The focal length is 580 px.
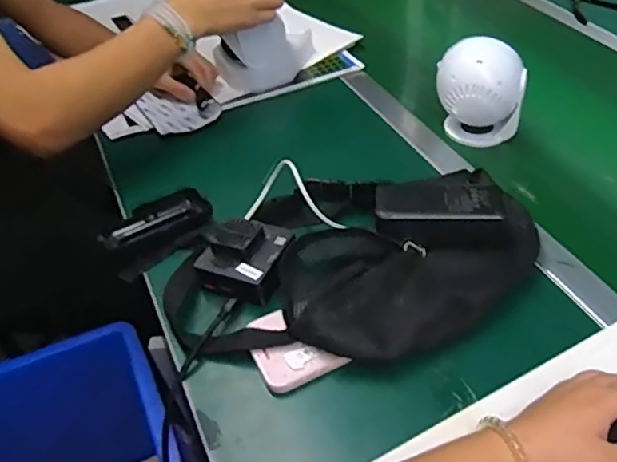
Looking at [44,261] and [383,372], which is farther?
[44,261]

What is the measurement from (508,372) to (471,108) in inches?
14.25

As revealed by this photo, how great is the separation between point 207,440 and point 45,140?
1.217ft

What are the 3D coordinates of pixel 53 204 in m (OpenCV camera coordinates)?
(-0.350, -0.035, 0.894)

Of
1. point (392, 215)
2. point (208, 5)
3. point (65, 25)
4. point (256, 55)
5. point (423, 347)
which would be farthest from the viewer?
point (65, 25)

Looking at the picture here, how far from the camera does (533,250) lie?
532 mm

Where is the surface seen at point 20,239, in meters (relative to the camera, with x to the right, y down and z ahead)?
(-0.395, 0.014, 0.897)

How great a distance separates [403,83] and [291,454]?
1.40 meters

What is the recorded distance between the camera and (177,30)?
27.84 inches

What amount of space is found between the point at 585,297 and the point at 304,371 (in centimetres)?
27.4

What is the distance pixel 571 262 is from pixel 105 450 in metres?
0.74

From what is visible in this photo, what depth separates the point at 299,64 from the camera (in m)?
0.90

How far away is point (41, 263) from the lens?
926mm

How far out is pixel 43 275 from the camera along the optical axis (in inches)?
36.79

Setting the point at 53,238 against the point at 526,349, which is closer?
the point at 526,349

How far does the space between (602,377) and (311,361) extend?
23.4 cm

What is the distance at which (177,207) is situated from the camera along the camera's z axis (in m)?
0.67

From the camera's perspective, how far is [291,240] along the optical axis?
1.899 feet

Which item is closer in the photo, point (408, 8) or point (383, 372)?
point (383, 372)

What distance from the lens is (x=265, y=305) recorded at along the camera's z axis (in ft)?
1.80

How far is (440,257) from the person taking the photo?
1.841 ft

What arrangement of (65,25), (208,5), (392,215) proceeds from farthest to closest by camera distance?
(65,25)
(208,5)
(392,215)

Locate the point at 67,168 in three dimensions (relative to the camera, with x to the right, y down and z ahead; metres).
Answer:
(-0.323, -0.084, 0.872)
